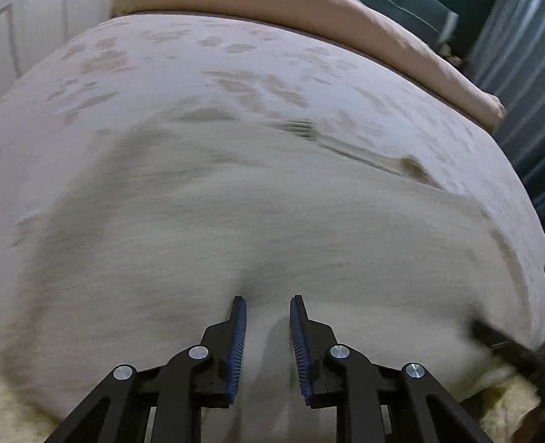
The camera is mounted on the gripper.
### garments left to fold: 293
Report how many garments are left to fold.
There are 293 garments left to fold.

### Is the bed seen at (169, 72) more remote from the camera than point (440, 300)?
yep

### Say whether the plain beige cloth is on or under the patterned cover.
On

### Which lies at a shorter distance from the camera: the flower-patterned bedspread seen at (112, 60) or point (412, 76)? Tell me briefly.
The flower-patterned bedspread seen at (112, 60), by the look of it.

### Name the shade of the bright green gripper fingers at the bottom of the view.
Black

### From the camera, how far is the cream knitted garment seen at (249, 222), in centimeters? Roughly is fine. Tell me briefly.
Around 15 centimetres.

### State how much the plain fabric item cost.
Can't tell from the photo

